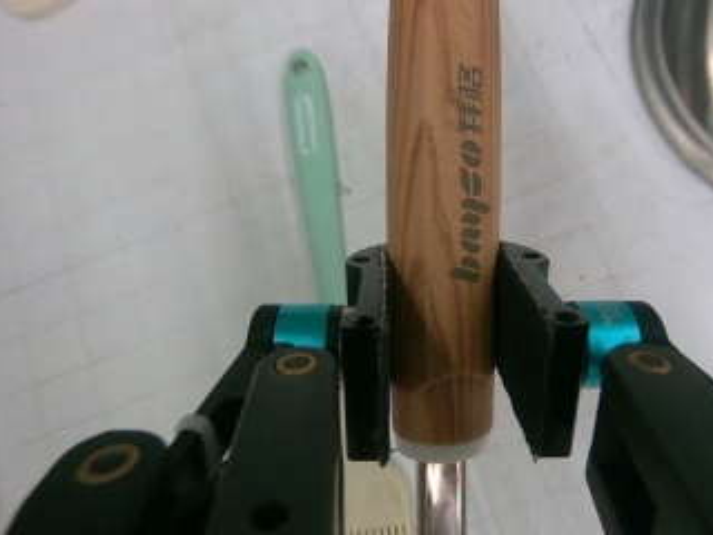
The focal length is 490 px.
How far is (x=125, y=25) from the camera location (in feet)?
0.711

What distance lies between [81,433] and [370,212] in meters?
0.136

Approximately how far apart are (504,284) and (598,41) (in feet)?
0.453

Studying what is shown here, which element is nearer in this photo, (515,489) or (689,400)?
(689,400)

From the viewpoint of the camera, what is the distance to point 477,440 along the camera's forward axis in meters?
0.094

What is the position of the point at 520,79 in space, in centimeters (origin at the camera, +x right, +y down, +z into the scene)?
(6.2, -7.2, 17.9)

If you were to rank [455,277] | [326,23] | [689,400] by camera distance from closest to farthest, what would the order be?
[689,400], [455,277], [326,23]

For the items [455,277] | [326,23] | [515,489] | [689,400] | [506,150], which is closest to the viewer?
[689,400]

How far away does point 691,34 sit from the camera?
0.542ft

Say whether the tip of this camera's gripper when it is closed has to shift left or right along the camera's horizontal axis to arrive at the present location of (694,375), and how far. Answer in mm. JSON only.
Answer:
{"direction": "right", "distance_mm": 29}

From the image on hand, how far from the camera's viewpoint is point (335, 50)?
0.643 feet

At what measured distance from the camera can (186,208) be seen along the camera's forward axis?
0.196m

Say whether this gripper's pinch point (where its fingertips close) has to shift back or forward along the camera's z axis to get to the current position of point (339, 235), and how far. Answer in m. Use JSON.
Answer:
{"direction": "forward", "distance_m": 0.067}

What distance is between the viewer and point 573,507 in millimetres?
151

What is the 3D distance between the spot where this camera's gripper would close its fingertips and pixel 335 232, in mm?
72

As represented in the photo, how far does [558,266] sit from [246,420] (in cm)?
13.6

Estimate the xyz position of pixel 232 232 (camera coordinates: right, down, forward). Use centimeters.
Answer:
(-4.7, -1.3, 19.0)

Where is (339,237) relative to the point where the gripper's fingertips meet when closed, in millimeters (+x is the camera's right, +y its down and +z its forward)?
(-23, -17, 66)

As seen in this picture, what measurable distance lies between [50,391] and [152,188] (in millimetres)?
87

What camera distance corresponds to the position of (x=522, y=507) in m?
0.154

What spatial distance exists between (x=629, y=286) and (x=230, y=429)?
0.143 metres

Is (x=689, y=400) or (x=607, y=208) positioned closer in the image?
(x=689, y=400)

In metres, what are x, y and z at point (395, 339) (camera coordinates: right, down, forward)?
(0.008, 0.014, 0.096)

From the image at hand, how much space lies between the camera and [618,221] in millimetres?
164

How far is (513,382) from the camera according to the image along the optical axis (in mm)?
86

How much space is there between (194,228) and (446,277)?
0.130m

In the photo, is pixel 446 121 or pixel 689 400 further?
pixel 446 121
